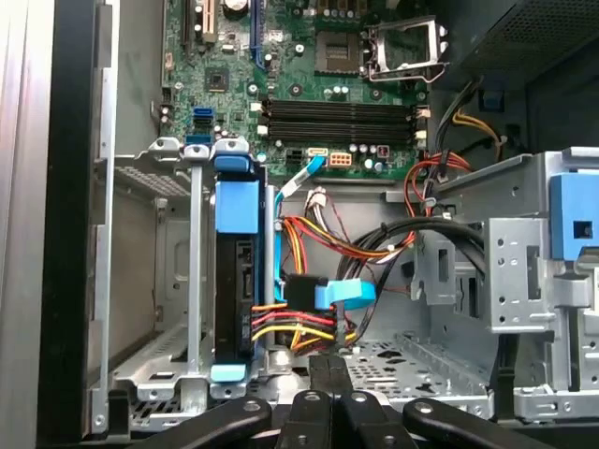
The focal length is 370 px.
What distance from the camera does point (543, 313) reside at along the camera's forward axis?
0.199 meters

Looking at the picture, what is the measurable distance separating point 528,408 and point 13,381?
39.9cm

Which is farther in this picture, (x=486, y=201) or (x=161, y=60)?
(x=161, y=60)

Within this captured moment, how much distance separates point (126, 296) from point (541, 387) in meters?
0.261

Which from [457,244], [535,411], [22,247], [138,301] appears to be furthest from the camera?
[22,247]

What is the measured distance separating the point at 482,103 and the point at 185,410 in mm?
380

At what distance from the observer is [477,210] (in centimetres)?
27.6

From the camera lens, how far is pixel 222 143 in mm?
192

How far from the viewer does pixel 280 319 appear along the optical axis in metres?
0.192

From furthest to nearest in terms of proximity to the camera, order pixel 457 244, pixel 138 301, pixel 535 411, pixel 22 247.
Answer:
1. pixel 22 247
2. pixel 138 301
3. pixel 457 244
4. pixel 535 411

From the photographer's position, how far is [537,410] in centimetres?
18.8

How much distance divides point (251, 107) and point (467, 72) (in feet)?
0.662

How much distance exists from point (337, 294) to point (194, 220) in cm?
9.1

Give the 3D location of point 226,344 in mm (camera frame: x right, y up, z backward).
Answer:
(-38, -60, -192)

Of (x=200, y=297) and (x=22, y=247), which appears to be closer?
(x=200, y=297)

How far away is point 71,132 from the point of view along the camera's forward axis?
0.169m

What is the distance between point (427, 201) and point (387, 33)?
17.1cm

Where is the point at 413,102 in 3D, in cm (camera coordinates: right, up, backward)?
(11.0, 12.3, -35.7)

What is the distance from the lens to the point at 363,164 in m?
0.348

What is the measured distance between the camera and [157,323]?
1.088 ft

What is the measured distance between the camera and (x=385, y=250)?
307 millimetres

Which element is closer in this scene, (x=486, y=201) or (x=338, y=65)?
(x=486, y=201)

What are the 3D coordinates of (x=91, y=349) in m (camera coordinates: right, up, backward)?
(-0.096, -0.056, -0.169)
